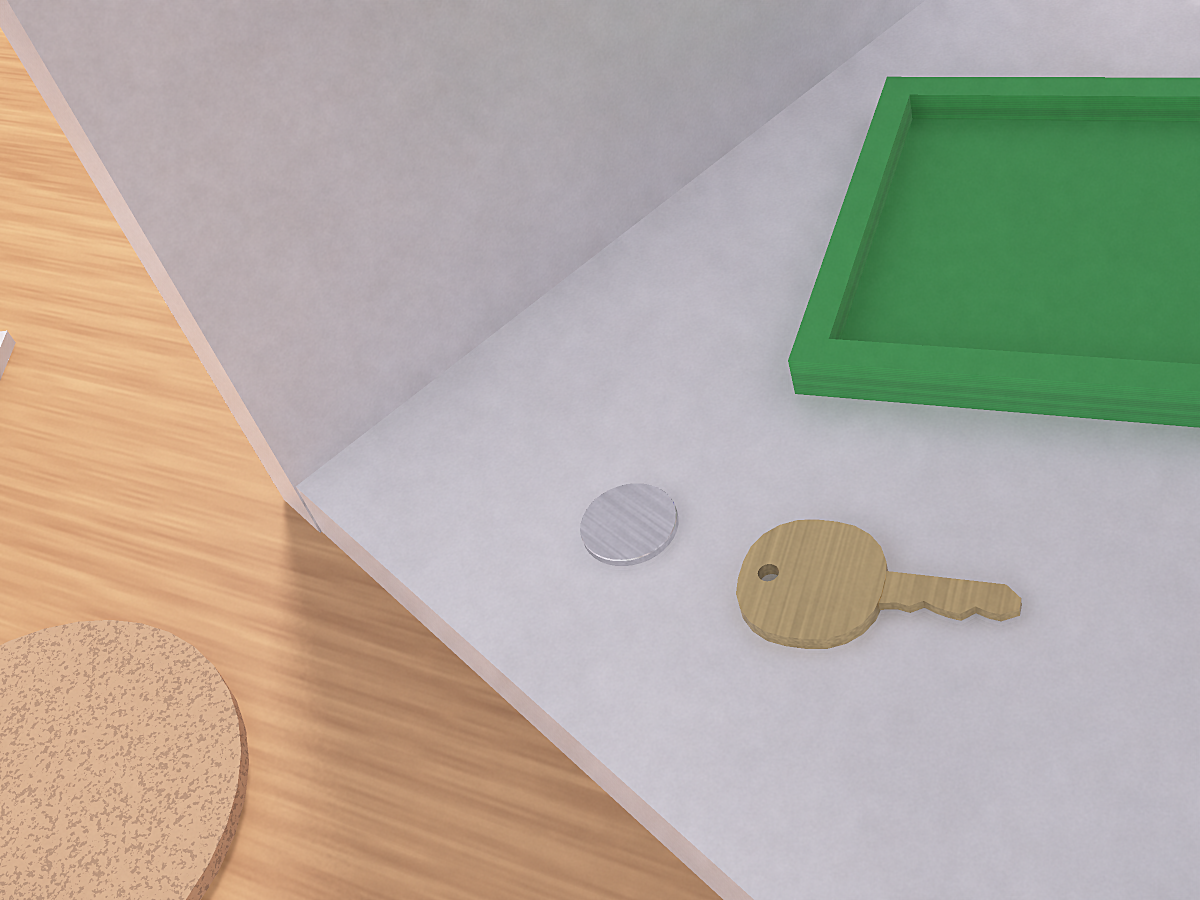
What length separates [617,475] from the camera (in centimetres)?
32.1

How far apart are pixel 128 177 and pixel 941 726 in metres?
0.173

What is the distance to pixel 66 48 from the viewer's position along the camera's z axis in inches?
10.33

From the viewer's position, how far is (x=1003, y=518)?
291 mm

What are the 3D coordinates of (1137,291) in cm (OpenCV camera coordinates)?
(10.9, -3.2, 31.6)

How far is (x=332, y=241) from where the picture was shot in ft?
1.040

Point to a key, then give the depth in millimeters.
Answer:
[845,587], 285 millimeters

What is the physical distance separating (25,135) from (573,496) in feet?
0.908

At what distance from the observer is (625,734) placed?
0.279 meters

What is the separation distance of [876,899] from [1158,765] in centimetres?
5.0

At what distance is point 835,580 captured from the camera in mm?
287

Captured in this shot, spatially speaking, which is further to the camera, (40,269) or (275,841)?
(40,269)

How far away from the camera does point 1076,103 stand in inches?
13.85

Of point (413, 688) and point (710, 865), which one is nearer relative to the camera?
point (710, 865)

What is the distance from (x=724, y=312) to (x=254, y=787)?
0.141 m

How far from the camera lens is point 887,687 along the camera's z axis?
0.273 metres

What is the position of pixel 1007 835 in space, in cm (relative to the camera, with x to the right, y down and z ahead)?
(6.5, 6.2, 25.0)

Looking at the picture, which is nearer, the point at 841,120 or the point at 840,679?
the point at 840,679
